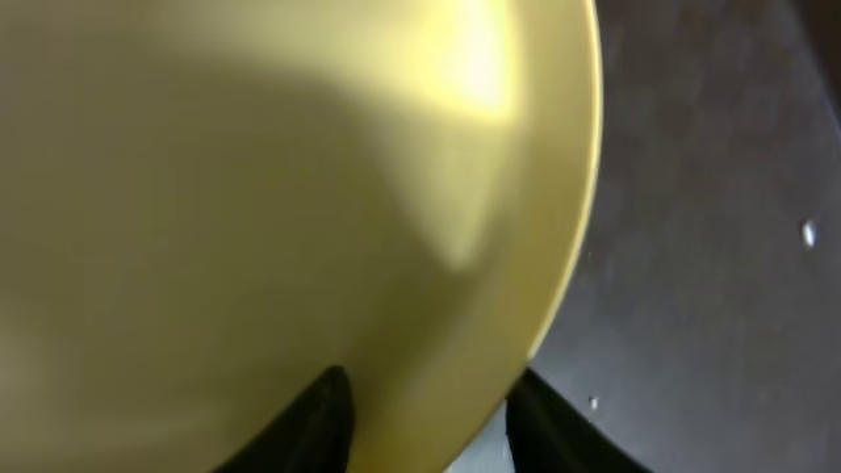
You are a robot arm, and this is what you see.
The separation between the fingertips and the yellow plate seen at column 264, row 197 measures 5.3 cm.
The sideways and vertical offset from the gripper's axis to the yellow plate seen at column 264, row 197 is 3.2 cm to the left and 4.0 cm up.
